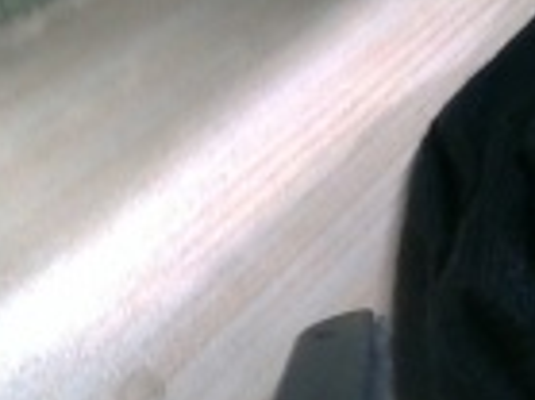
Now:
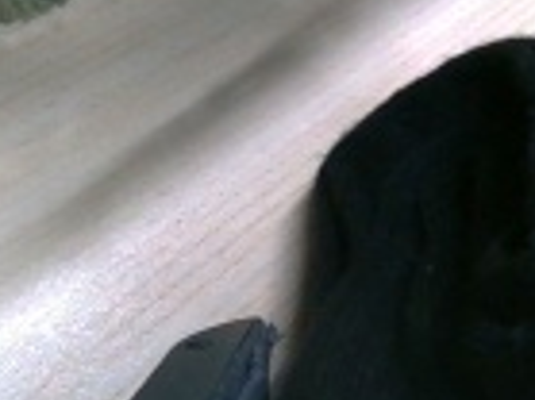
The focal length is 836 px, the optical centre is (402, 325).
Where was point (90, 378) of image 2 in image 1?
[171, 286]
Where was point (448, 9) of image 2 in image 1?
out of view
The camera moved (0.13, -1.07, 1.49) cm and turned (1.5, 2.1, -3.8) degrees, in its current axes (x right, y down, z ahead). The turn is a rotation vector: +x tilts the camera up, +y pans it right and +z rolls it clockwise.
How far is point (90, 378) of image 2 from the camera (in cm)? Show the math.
In image 1: (171, 286)
Lens distortion: small
With the camera's turn undone = (171, 286) rotated by (-1.5, -2.1, 3.8) degrees = (140, 291)
Parallax in y = 291 - 378 = -87 px
Pixels from centre = 291 - 325 = -34 px
Depth = (focal length * move down - pixels from centre * move ahead) / parallax = (836 * (-1.07) - (-34) * 1.49) / (-87) = (-894.52 - (-50.66)) / (-87) = -843.86 / (-87) = 9.7 cm
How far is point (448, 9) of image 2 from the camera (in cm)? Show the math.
In image 1: out of view, so can't triangulate
Depth: about 15.6 cm
